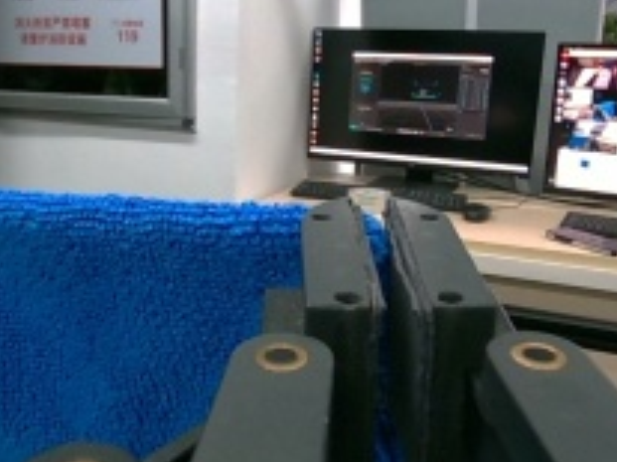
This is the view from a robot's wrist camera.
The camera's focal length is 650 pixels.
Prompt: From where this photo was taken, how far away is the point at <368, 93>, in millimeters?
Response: 1743

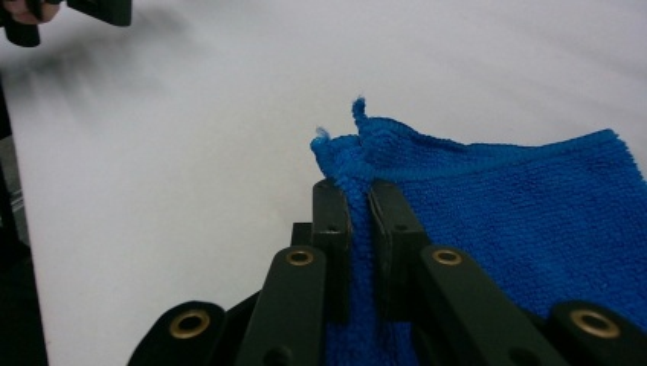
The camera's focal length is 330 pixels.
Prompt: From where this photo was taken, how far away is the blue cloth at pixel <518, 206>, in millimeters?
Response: 113

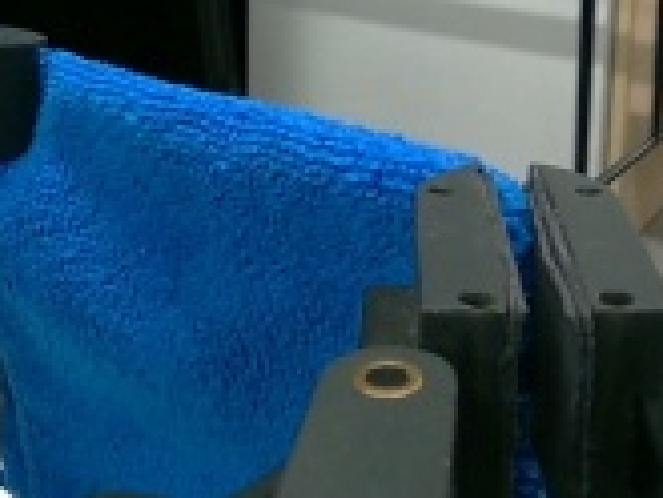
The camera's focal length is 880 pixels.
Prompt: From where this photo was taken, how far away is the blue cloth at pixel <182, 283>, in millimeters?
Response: 166

